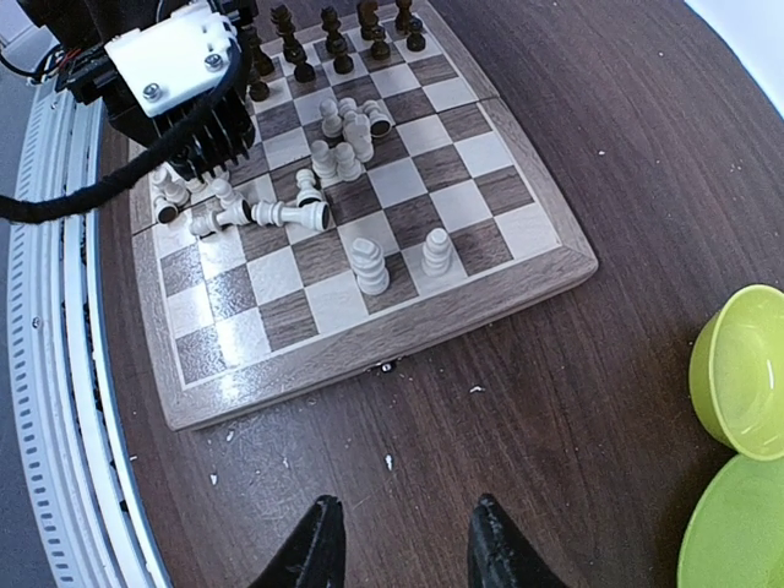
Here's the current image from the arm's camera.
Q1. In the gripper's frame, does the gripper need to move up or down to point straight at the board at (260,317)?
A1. To aim directly at the board at (260,317), the end effector must shift, in its own frame, down.

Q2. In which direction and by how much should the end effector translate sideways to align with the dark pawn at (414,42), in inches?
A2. Estimate: 0.4 inches to the right.

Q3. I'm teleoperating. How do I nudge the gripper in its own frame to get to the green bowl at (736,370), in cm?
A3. Shift 24.1 centimeters to the right, 5.7 centimeters down and 12.3 centimeters forward.

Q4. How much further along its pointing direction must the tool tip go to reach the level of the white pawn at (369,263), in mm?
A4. Looks like 148 millimeters.

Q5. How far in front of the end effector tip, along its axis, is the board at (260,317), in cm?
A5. 14.9 centimeters along the approach axis.

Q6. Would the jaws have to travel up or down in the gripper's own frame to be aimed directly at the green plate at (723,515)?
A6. You'd move down.

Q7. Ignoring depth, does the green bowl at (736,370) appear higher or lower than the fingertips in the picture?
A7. In the picture, the green bowl at (736,370) appears higher than the fingertips.

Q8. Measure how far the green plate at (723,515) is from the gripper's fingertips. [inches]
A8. 10.9 inches away.

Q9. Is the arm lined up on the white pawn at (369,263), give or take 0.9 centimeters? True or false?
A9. false

